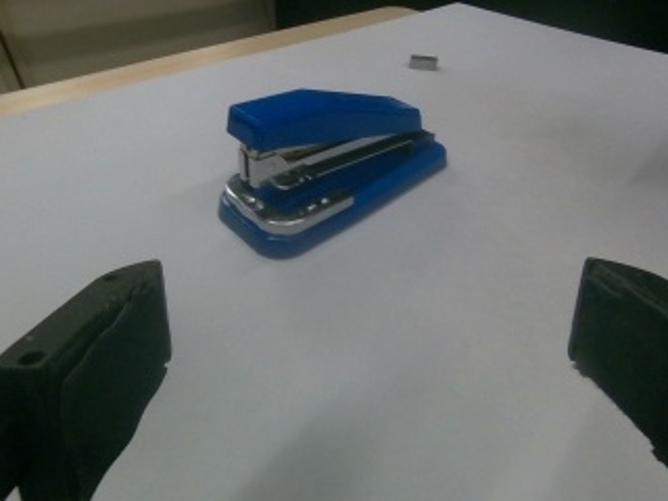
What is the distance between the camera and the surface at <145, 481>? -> 5.3 in
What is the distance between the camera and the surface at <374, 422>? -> 6.0 in
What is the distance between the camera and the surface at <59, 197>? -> 9.4 in
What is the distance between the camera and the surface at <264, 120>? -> 7.3 in
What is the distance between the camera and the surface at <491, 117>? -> 12.9 in
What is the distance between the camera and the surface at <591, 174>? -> 10.9 in
